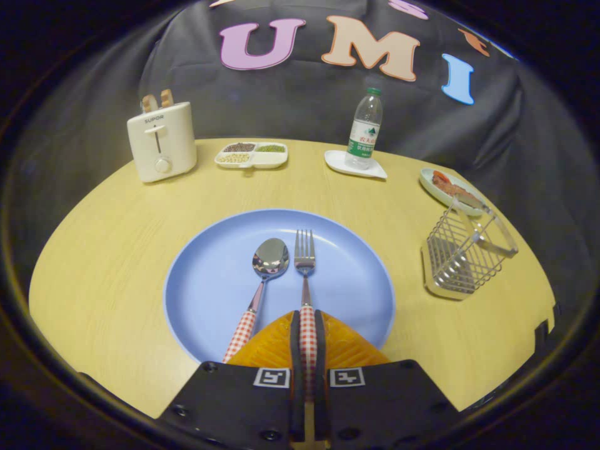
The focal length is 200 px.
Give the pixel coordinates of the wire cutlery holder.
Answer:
[465, 250]

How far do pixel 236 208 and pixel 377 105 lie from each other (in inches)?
14.86

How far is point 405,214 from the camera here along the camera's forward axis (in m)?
0.32

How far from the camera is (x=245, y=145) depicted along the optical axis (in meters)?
0.46

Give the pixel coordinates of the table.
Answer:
[112,250]

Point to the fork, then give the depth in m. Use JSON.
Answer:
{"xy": [305, 281], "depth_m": 0.175}

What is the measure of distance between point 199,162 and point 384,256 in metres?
0.43

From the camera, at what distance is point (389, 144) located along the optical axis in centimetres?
66.6

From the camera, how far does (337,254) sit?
0.21 metres

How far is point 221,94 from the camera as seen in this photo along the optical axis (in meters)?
0.55

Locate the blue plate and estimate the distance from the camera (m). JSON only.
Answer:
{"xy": [205, 294], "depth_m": 0.164}

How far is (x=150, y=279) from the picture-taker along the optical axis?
170 millimetres

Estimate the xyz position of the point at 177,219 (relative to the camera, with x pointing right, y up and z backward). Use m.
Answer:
(-0.174, 0.011, -0.255)

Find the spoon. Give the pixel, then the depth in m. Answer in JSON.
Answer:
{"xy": [265, 274], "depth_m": 0.185}

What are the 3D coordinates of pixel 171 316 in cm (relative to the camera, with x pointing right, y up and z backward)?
(-10.4, -8.2, -12.4)

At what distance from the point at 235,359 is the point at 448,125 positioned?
3.101 feet

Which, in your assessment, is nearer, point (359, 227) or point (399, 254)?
point (399, 254)

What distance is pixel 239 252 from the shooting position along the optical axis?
0.21 meters

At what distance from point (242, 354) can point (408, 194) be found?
0.43 metres

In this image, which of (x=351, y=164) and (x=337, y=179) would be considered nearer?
(x=337, y=179)

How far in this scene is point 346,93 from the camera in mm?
548

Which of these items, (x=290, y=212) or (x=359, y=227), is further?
(x=359, y=227)
